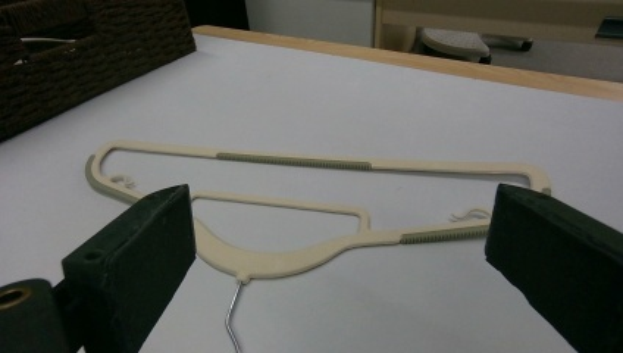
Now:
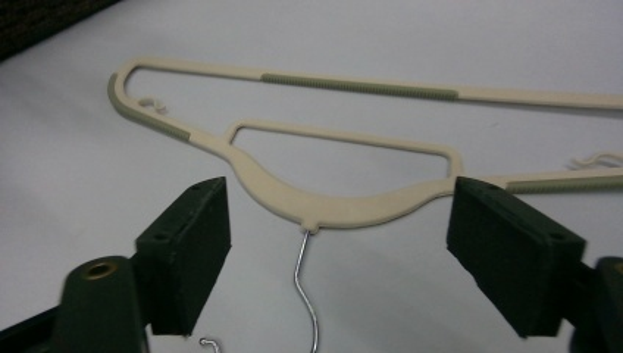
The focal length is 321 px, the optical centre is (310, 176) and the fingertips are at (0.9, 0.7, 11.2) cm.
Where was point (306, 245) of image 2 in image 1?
[238, 293]
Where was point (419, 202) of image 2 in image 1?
[333, 253]
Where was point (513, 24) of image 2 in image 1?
[420, 107]
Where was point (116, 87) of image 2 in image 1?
[93, 167]
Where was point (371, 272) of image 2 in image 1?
[289, 314]
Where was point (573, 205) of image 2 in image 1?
[451, 250]
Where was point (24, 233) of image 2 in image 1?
out of view
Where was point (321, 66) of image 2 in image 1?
[266, 145]
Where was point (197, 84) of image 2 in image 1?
[163, 162]
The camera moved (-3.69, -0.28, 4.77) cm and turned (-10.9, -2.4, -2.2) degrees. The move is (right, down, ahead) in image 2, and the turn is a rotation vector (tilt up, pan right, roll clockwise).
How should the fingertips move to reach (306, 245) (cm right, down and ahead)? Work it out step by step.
Match in image 1: (238, 293)
Lens distortion: small
Without the rotation = (238, 293) rotated by (10.9, 2.4, 2.2) degrees = (252, 225)
Disparity in x = 252 - 306 = -54 px
Pixels from centre = 252 - 310 = -58 px
Depth = (focal length * move right - pixels from centre * move ahead) / disparity = (321 * (-3.69) - (-58) * 4.77) / (-54) = (-1184.49 - (-276.66)) / (-54) = -907.83 / (-54) = 16.8 cm
Right of the camera = (x - centre x) * depth / focal length = (306 - 310) * 16.8 / 321 = -0.2 cm
Down from the camera = (y - centre y) * depth / focal length = (245 - 176) * 16.8 / 321 = 3.6 cm
From the fingertips = (right, down, depth) - fingertips = (-0.2, 3.6, 16.8) - (0.9, 0.7, 11.2) = (-1.1, 2.9, 5.6) cm
If I closed now, would that point be between the fingertips? no
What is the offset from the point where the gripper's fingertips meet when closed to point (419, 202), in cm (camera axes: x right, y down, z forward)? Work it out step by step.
Match in image 1: (333, 253)
Lens distortion: small
Without the rotation = (333, 253) rotated by (10.9, 2.4, 2.2) degrees = (344, 192)
Disparity in x = 344 - 419 = -75 px
Pixels from centre = 344 - 310 = 34 px
Depth = (focal length * move right - pixels from centre * move ahead) / disparity = (321 * (-3.69) - 34 * 4.77) / (-75) = (-1184.49 - 162.18) / (-75) = -1346.67 / (-75) = 18.0 cm
Right of the camera = (x - centre x) * depth / focal length = (419 - 310) * 18.0 / 321 = 6.1 cm
Down from the camera = (y - centre y) * depth / focal length = (202 - 176) * 18.0 / 321 = 1.5 cm
From the fingertips = (right, down, depth) - fingertips = (6.1, 1.5, 18.0) - (0.9, 0.7, 11.2) = (5.2, 0.8, 6.8) cm
If I closed now, would that point be between the fingertips? no
